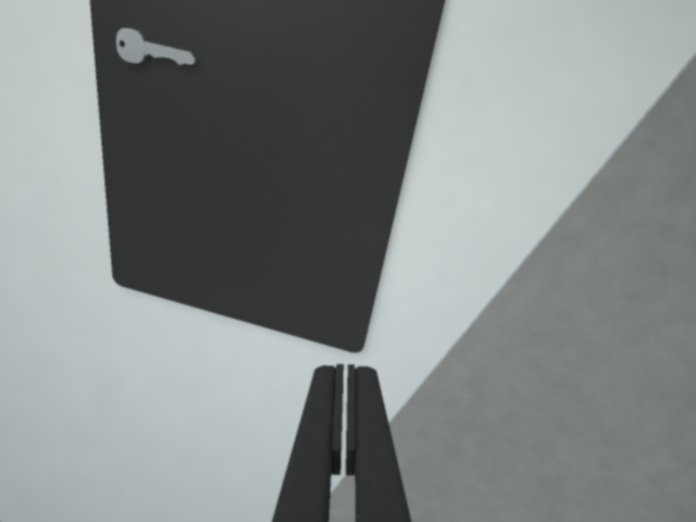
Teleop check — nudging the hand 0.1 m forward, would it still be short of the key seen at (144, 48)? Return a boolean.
True
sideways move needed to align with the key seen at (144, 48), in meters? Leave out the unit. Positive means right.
-0.123
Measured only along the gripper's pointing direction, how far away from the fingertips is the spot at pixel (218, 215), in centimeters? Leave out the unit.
19.3
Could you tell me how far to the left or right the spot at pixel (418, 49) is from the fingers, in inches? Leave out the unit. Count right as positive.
+1.4
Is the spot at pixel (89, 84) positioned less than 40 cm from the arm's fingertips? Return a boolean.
True
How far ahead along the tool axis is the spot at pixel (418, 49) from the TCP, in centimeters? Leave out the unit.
16.7
